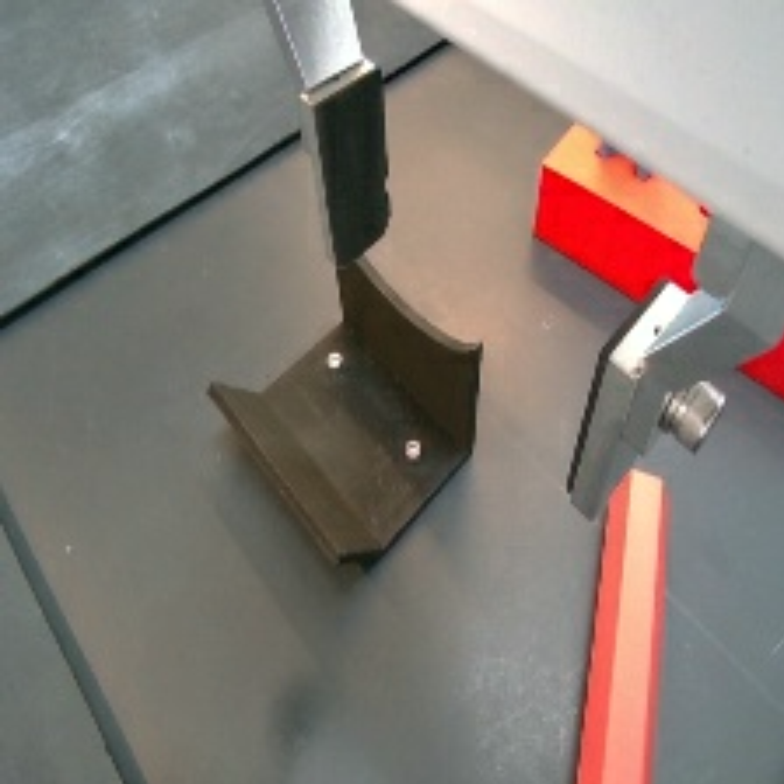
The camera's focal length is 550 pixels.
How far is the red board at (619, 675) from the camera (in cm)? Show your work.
Physical size ≈ 3.2 cm
Edge pixels: (589, 674), (659, 678)
Size in the image = √((659 - 589)² + (678 - 674)²) = 70 px
Depth = focal length · physical size / size in the image = 550 · 3.2 / 70 = 25.1 cm
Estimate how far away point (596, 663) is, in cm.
26.8
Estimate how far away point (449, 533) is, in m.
0.319
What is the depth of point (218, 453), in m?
0.342
